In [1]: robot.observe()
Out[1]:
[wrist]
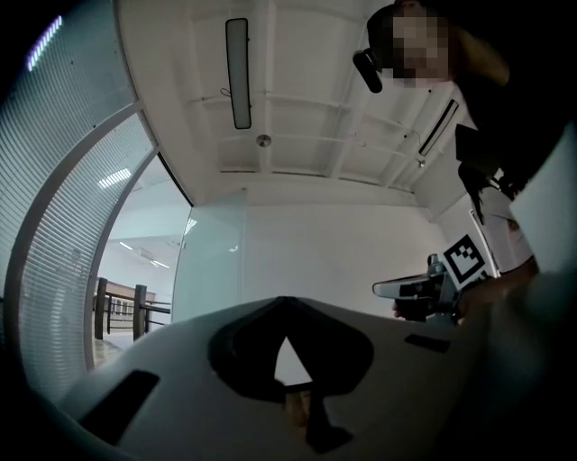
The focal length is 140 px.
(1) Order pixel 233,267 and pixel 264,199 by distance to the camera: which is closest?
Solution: Pixel 233,267
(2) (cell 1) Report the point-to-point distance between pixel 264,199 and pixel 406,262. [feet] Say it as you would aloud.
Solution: Nine feet
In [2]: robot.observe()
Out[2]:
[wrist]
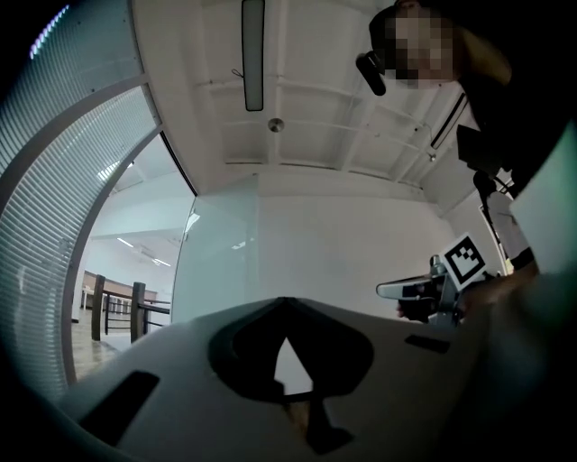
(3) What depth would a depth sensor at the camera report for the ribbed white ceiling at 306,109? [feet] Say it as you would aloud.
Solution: Six feet
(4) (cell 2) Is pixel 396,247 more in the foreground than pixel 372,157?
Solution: Yep
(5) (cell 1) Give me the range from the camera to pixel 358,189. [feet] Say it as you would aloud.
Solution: Nine feet
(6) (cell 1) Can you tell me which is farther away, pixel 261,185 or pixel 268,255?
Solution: Pixel 261,185
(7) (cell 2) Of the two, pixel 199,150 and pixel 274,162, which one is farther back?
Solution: Pixel 274,162
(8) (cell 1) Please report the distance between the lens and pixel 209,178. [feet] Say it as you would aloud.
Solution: Seven feet
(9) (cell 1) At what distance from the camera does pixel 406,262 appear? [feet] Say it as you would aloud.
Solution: Six feet
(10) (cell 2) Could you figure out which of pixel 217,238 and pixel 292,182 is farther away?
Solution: Pixel 292,182
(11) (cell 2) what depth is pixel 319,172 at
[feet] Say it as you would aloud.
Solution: Eight feet
